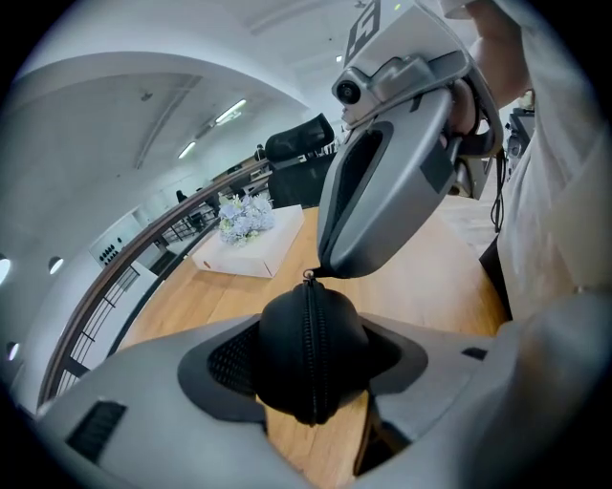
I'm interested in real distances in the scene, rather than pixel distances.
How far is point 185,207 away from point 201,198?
129 millimetres

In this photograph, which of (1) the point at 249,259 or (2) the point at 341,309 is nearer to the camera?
(2) the point at 341,309

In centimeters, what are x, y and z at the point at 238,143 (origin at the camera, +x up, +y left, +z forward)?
(346.8, 226.8, 412.4)

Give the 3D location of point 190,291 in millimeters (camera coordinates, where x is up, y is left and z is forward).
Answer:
(-144, 344, 360)

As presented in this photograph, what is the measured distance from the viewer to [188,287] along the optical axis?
0.378 m

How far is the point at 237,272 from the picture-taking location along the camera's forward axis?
1.130 feet

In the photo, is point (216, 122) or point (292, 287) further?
point (216, 122)

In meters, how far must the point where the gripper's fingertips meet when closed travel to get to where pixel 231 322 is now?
0.063

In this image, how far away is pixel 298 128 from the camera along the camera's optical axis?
1.880 feet

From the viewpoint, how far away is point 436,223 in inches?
10.57

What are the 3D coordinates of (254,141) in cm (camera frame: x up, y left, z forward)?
(343.9, 166.4, 410.0)

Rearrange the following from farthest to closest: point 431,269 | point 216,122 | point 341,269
point 216,122, point 431,269, point 341,269

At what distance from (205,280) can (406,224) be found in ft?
1.608

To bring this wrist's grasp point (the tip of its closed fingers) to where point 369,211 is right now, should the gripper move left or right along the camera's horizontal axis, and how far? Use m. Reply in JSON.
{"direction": "right", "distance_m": 0.018}

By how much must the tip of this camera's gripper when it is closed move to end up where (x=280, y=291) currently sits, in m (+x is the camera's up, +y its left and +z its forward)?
(-0.038, 0.054, 0.159)

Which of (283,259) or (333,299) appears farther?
(283,259)

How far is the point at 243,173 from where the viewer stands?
3.732 feet

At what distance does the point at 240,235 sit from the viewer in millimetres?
333

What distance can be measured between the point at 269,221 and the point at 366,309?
0.284 m

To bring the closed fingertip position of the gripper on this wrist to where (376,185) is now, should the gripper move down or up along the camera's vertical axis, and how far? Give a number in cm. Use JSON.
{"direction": "up", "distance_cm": 7.8}

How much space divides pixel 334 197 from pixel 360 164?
3.2 centimetres

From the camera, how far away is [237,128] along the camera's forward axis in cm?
380.5

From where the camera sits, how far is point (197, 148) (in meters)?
3.945

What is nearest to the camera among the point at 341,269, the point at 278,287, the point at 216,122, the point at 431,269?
the point at 341,269

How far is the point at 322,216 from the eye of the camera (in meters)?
0.089

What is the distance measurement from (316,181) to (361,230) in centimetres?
69.7

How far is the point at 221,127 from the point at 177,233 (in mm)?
3829
